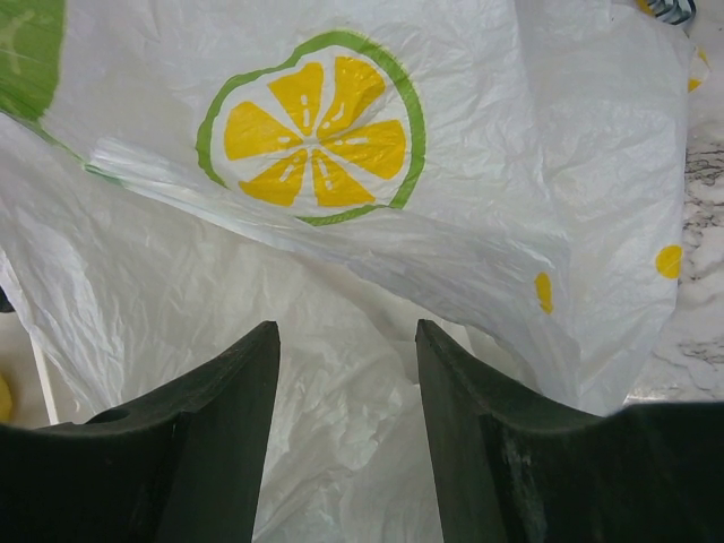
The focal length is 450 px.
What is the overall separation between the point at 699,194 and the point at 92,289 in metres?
0.284

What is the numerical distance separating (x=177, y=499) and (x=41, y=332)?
0.491ft

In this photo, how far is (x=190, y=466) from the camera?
72 mm

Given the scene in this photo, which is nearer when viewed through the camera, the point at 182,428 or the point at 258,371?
the point at 182,428

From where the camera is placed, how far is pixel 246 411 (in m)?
0.104

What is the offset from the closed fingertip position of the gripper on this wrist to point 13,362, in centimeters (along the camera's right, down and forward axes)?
(-27.2, 5.0, 19.8)

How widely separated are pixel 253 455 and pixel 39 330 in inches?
4.86

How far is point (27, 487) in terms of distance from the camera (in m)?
0.043

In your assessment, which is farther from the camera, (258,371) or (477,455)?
(258,371)

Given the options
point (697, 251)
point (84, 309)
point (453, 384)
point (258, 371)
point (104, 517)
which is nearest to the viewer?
point (104, 517)

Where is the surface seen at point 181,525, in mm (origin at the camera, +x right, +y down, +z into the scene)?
(-30, 41, 71)

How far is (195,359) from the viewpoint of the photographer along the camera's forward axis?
0.209 m

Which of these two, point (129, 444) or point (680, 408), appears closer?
point (680, 408)

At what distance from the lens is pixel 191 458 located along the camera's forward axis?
7.3 centimetres

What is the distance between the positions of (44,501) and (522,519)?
0.183 ft

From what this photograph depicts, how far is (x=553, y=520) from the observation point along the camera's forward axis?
0.050 meters

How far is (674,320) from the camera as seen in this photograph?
0.710ft

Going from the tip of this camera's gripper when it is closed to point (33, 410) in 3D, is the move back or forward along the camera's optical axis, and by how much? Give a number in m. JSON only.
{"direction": "forward", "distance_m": 0.189}

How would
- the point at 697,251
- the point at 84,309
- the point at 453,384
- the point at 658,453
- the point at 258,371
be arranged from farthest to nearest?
the point at 697,251
the point at 84,309
the point at 258,371
the point at 453,384
the point at 658,453

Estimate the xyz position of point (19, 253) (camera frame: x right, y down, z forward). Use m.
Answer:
(-0.140, -0.008, 0.178)

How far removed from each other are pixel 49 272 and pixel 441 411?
0.173 metres

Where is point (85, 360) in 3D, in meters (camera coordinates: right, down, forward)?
(-0.115, 0.036, 0.181)

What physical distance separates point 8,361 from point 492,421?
1.364ft

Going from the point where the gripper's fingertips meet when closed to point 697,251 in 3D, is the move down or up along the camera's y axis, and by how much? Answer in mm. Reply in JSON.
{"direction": "up", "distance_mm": 30}

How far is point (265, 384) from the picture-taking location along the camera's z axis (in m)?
0.125

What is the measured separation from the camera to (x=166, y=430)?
0.214 feet

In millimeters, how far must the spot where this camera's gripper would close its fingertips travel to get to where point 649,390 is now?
169
